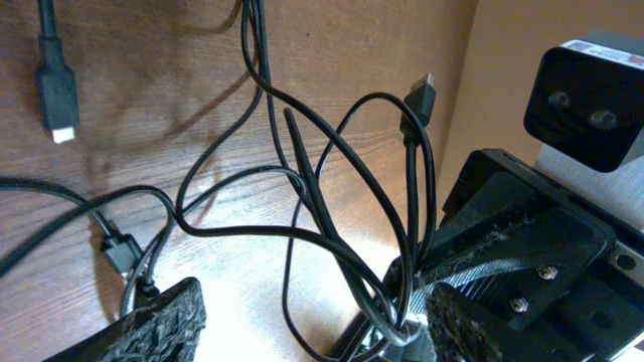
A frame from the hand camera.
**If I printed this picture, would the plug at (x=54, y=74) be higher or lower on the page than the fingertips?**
higher

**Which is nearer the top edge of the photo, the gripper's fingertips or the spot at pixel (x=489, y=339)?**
the gripper's fingertips

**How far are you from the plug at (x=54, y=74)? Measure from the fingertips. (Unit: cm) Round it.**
13

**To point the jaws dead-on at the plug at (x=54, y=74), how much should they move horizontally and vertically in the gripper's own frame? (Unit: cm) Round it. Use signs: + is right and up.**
-10, 5

